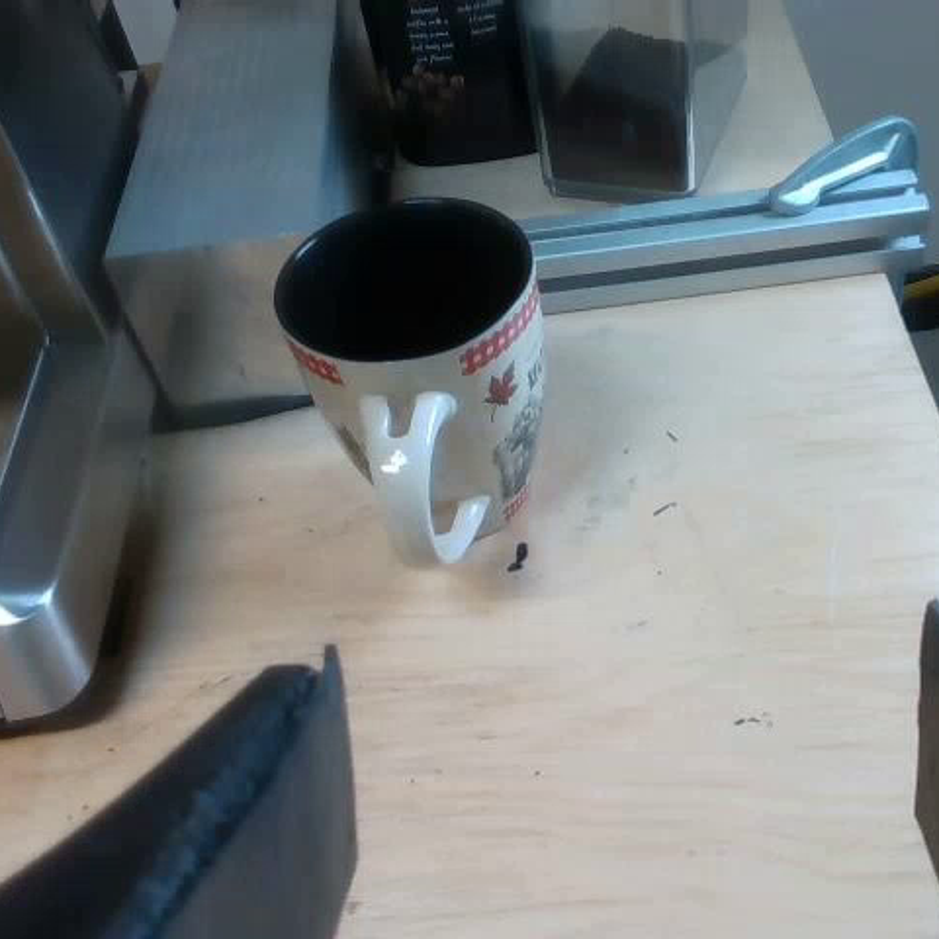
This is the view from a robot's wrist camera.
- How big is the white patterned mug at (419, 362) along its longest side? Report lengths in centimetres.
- Approximately 12.0cm.
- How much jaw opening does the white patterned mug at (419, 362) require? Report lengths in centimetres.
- Approximately 7.6cm.
